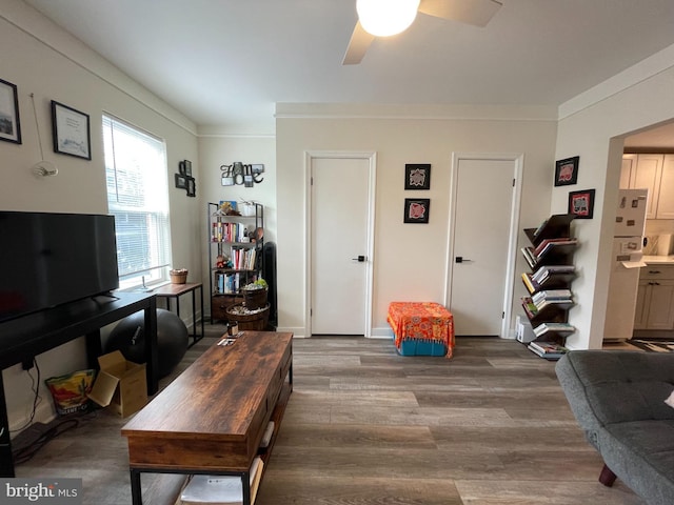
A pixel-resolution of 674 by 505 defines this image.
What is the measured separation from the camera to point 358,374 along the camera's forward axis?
2564 mm

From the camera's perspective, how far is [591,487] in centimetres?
148

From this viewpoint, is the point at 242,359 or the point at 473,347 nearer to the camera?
the point at 242,359

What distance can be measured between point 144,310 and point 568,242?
375 cm

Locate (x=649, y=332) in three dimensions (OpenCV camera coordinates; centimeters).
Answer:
(369, 95, 342)

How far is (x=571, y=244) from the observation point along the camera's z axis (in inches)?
111

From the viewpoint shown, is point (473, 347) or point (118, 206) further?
point (473, 347)

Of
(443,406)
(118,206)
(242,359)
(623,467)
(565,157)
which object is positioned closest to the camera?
(623,467)

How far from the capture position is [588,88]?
8.89ft

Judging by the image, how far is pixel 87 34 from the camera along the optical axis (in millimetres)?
1996

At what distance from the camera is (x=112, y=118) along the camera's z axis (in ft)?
7.99

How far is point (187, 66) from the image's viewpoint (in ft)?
7.80

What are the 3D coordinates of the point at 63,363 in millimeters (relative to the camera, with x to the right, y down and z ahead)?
(-1898, 772, 2012)

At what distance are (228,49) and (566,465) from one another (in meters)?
3.43

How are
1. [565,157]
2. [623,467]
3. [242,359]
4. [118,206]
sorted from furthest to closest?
[565,157] → [118,206] → [242,359] → [623,467]

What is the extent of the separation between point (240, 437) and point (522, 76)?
3270 mm

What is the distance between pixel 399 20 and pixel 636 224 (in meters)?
3.53

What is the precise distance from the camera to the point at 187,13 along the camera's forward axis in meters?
1.76

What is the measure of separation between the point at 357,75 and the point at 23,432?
133 inches

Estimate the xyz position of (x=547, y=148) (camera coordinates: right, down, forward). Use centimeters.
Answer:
(230, -114, 317)

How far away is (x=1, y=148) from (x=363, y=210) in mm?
2718

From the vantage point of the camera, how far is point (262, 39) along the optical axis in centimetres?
200

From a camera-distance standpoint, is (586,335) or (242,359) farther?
(586,335)
